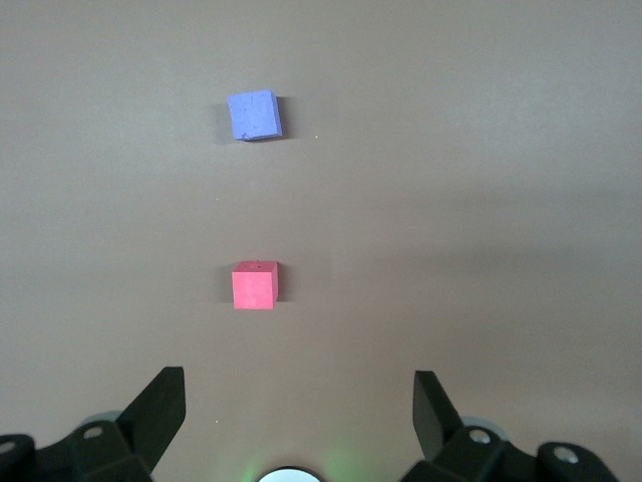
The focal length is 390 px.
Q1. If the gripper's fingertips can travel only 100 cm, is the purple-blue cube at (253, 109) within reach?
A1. Yep

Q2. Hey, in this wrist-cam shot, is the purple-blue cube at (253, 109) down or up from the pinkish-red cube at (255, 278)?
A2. up

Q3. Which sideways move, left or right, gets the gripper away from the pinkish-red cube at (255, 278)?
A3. right

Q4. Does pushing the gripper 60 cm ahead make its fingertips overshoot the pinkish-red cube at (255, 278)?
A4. Yep

